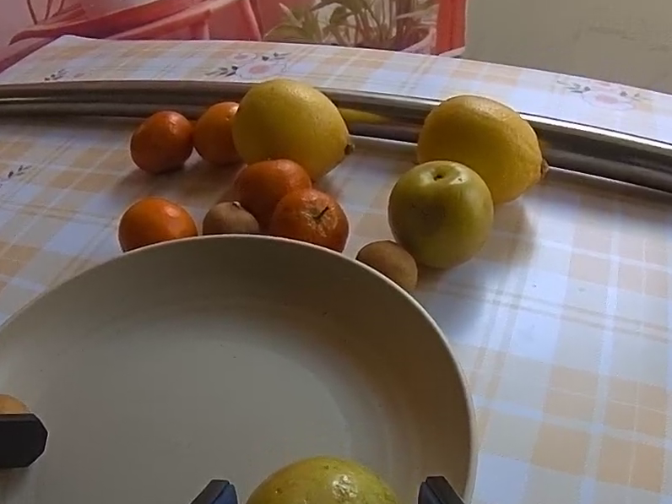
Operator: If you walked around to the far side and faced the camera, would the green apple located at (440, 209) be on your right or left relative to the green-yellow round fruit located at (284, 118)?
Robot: left
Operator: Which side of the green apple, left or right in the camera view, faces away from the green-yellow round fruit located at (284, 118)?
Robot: right
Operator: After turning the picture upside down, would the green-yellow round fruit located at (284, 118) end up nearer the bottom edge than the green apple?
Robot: yes
